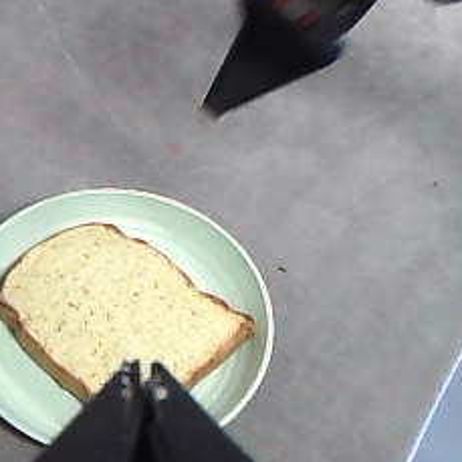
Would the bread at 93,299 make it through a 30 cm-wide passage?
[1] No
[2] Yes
[2] Yes
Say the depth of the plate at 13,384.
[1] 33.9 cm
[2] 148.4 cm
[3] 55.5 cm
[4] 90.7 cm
[3] 55.5 cm
